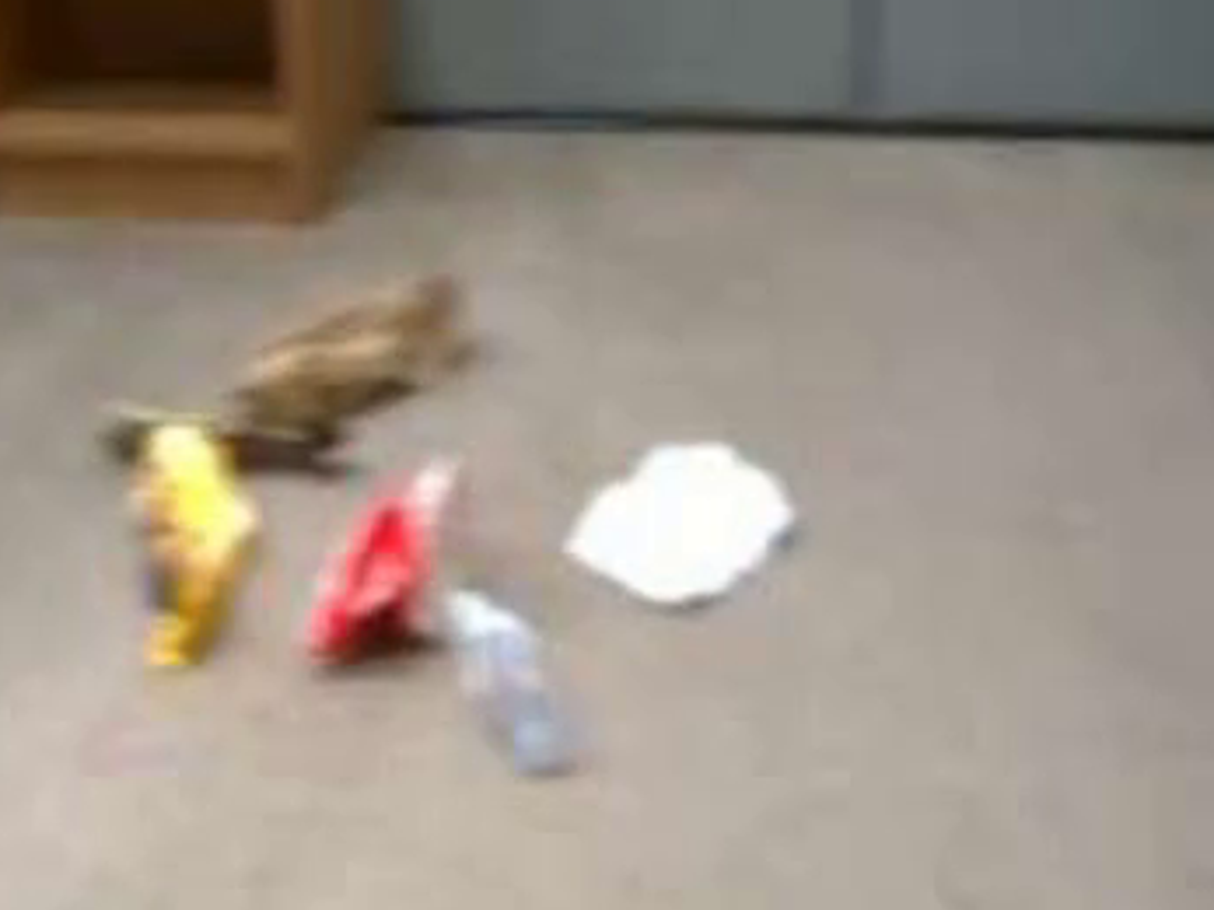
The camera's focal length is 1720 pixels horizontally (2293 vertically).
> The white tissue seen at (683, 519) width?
I'd say 0.127 meters.
